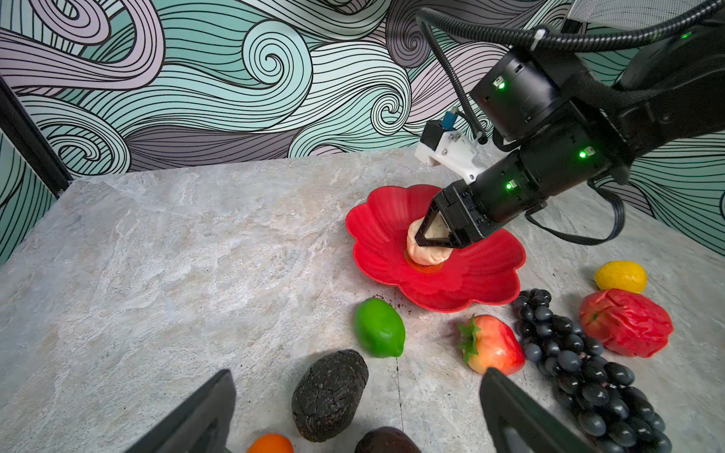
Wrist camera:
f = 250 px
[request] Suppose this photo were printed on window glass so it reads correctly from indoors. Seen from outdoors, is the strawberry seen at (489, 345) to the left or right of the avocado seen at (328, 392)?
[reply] left
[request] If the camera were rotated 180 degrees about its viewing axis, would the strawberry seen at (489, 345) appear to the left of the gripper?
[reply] yes
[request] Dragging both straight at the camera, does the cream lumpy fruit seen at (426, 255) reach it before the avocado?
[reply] no
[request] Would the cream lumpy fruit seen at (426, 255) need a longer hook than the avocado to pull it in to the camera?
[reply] yes
